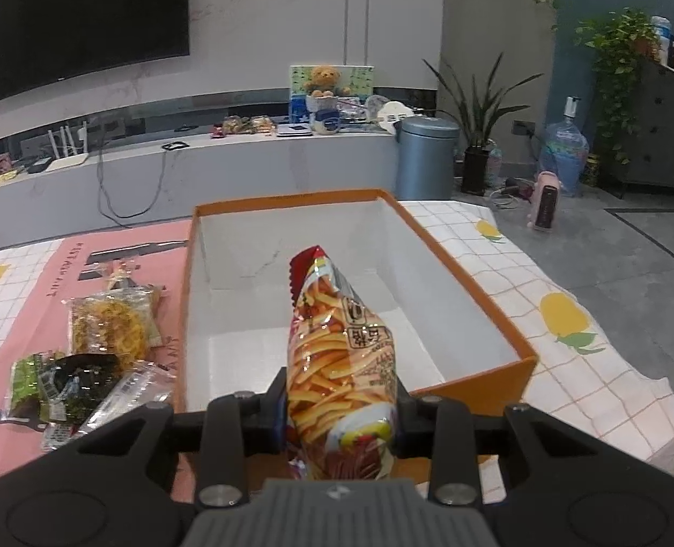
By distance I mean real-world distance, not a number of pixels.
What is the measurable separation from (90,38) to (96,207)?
73.9 centimetres

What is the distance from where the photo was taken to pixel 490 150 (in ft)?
6.180

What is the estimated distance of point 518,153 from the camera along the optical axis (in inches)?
82.68

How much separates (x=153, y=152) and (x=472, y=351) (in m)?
1.509

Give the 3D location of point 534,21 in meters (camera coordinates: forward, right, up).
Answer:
(1.675, 1.071, 1.385)

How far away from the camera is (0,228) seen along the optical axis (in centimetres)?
134.7

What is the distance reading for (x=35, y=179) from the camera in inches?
51.57

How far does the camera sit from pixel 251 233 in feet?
1.385

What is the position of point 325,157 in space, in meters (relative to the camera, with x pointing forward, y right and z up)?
(1.597, -0.049, 0.477)

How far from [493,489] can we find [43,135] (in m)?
2.074

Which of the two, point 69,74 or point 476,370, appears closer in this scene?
point 476,370

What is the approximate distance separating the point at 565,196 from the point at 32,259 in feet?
7.544

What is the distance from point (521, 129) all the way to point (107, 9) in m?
2.183

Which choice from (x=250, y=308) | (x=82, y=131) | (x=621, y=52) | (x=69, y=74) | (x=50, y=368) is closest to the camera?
(x=50, y=368)

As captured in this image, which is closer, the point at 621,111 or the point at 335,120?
the point at 335,120

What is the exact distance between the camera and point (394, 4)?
153.3 cm

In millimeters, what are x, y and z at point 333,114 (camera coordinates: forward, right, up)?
(1607, -15, 672)

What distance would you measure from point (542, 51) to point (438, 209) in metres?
1.859

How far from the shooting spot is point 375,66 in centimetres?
169.1

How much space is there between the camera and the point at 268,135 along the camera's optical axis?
1.578 m

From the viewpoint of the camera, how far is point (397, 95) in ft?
5.847

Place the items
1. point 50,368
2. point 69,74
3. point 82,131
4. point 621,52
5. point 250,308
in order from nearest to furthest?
point 50,368 → point 250,308 → point 69,74 → point 82,131 → point 621,52
